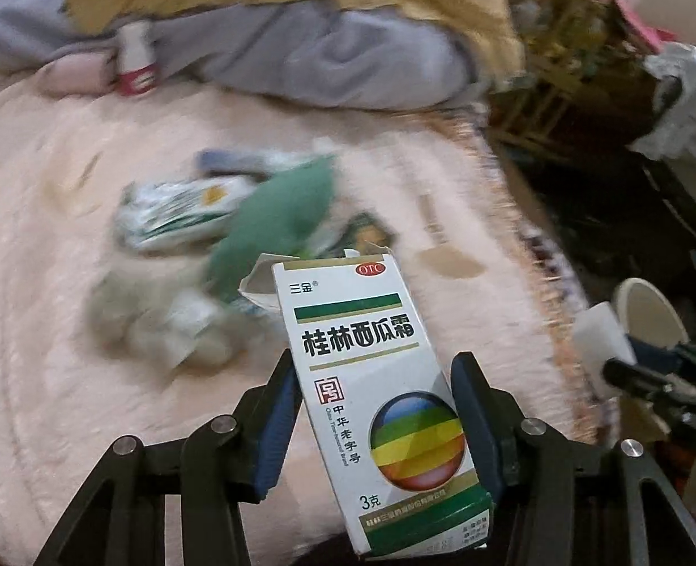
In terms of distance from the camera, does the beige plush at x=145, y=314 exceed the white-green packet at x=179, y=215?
nope
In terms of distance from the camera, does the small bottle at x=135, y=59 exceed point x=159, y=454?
yep
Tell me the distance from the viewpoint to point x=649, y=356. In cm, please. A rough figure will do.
18
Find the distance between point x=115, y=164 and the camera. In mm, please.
304
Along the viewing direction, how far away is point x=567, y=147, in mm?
1095
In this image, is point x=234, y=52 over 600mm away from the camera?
nope
